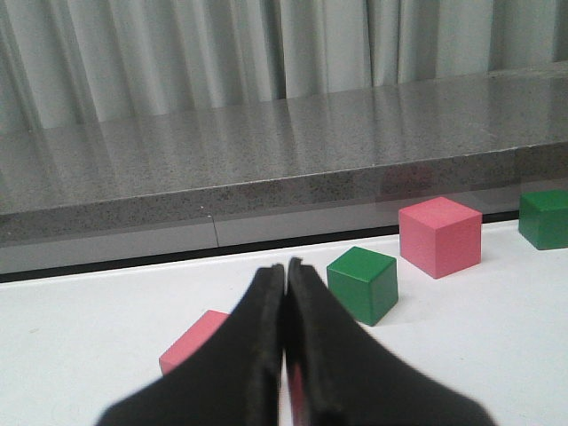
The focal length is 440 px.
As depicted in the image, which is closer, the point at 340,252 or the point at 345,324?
the point at 345,324

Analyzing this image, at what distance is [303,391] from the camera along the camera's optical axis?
0.264 feet

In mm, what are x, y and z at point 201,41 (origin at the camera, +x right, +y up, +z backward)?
(-195, 365, -1042)

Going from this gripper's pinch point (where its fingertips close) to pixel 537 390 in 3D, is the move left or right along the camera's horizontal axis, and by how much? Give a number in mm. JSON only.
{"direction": "right", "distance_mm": 182}

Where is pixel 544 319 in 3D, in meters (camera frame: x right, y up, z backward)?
(0.225, -0.107, -0.383)

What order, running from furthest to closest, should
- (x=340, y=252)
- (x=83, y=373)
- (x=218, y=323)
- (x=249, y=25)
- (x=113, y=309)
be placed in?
(x=249, y=25) → (x=340, y=252) → (x=113, y=309) → (x=83, y=373) → (x=218, y=323)

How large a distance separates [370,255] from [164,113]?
0.809 m

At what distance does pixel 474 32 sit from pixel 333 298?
116.7 cm

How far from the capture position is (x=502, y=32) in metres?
1.108

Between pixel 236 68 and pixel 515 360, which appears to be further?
pixel 236 68

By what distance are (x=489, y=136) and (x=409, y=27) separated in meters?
0.586

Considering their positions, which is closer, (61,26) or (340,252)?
(340,252)

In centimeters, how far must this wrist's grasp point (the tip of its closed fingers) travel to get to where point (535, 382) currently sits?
29.6

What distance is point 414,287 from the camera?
0.448 metres

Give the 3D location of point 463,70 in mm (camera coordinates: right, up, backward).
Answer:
(453, 315, -1114)

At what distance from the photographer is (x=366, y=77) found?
108.3 centimetres

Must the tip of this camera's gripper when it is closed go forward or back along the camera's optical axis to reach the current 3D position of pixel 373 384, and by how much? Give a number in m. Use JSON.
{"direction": "back", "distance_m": 0.057}

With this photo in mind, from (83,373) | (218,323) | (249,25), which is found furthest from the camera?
(249,25)

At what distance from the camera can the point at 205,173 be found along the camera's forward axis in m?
0.579

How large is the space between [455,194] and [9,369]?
1.654ft

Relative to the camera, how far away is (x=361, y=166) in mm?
521

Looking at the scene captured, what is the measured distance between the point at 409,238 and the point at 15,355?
0.416m

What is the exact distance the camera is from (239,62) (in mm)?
1093

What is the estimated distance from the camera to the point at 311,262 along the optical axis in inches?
20.43

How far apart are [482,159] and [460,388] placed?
273 millimetres

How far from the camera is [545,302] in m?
0.401

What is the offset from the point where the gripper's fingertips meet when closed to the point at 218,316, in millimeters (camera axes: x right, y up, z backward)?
(-51, -62, -226)
